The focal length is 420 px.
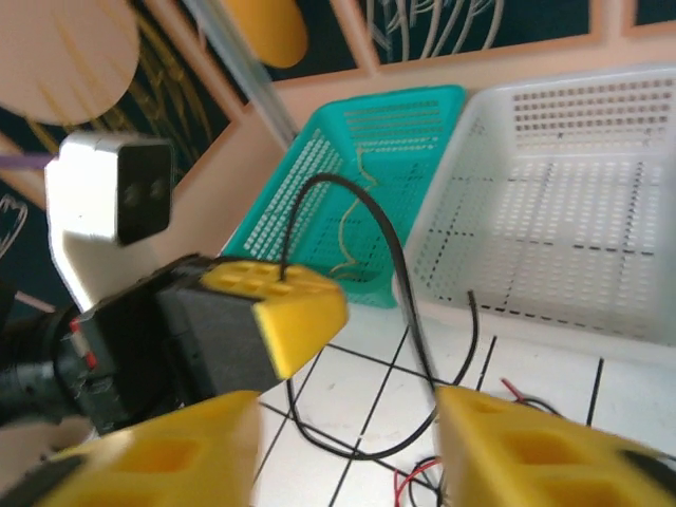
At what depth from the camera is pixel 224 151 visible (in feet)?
2.71

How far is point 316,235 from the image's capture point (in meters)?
0.67

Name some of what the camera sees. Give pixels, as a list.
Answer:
- black cable [406, 296]
- tan cable [342, 232]

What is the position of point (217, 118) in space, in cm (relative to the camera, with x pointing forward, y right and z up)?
(80.2, -23.3, 26.8)

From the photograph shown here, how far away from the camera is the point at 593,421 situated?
368 mm

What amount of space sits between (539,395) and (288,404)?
11.07 inches

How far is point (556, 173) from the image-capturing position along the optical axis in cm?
54.3

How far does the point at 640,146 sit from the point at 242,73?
2.214 ft

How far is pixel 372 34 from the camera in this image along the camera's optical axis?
65.5 cm

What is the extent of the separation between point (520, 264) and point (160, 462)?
482 millimetres

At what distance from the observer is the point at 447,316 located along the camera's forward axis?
375mm

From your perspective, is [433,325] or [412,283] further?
[433,325]

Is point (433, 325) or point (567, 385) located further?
point (433, 325)

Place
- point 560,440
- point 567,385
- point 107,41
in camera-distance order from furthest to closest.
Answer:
point 107,41, point 567,385, point 560,440

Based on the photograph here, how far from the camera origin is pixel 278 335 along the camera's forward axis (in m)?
0.16

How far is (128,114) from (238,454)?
0.73m

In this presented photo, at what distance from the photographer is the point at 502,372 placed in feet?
1.40

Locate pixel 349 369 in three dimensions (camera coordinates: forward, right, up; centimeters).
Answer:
(50.4, 1.4, -13.4)
